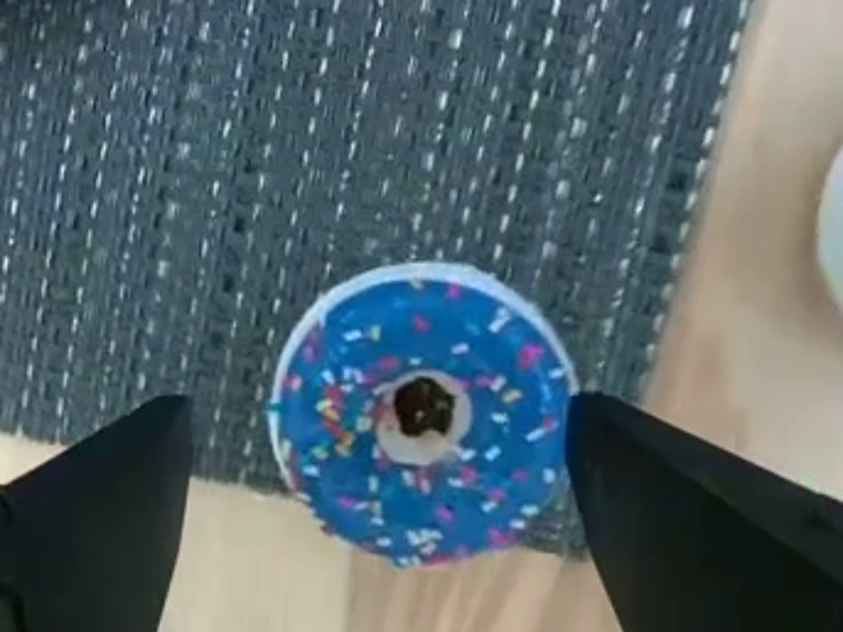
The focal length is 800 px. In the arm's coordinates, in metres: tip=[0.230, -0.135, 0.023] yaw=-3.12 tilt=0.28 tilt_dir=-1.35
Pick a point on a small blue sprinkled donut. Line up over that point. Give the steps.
Small blue sprinkled donut: pixel (423, 409)
Where the gripper would land: (385, 428)
Error right in the picture ~ 0.005 m
Error up in the picture ~ 0.003 m
Picture right, in the arm's axes = (cos(yaw), sin(yaw)) = (cos(-3.12), sin(-3.12)) = (-1.000, -0.022)
Picture up, in the arm's axes = (-sin(yaw), cos(yaw)) = (0.022, -1.000)
Move = error right * picture right + error up * picture up = 0.005 * (-1.000, -0.022) + 0.003 * (0.022, -1.000) = (-0.005, -0.003) m
New position = tip + move = (0.230, -0.135) + (-0.005, -0.003) = (0.225, -0.138) m
Distance to move = sqrt((-0.005)**2 + (-0.003)**2) = 0.006 m
Lined up before the move (within 0.02 m)? 0.006 < 0.02, so yes
